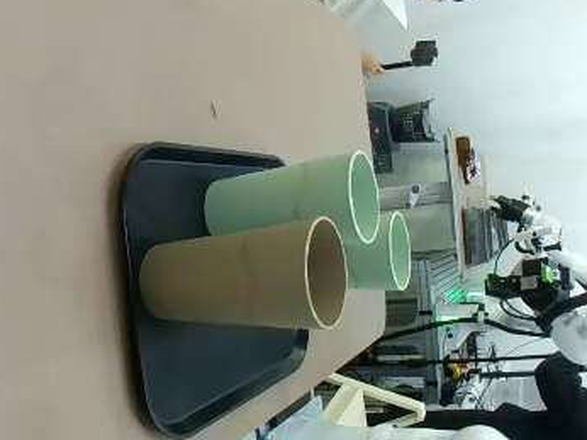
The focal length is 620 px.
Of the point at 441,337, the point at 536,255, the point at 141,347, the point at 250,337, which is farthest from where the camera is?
the point at 441,337

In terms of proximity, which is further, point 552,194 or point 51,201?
point 552,194

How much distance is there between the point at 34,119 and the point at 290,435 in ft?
2.562

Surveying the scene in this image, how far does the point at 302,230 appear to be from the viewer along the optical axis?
44.3 cm

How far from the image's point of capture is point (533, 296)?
37.98 inches

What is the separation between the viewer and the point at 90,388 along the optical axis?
0.438m

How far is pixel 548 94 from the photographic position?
2.775 m

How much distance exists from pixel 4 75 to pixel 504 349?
8.469 ft

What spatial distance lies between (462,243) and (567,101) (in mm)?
1128

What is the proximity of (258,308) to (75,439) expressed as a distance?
6.71 inches

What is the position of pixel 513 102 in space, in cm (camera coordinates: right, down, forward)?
(107.3, -57.7, 284.7)

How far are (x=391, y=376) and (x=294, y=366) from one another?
6.853ft

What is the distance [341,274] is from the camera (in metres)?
0.498

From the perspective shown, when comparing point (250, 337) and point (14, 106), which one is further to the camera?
point (250, 337)

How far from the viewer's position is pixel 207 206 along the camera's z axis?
0.598m

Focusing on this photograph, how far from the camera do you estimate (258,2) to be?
0.724 m

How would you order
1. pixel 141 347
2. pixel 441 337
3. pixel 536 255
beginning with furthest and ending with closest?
pixel 441 337, pixel 536 255, pixel 141 347

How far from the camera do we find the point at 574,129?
2751 mm

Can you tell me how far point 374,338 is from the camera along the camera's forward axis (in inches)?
42.39

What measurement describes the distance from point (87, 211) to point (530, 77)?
2.773 metres

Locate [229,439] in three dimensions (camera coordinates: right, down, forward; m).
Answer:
(-0.067, 0.230, 0.616)

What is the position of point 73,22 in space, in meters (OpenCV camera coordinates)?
(-0.168, -0.153, 0.437)

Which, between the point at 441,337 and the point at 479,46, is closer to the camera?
the point at 441,337
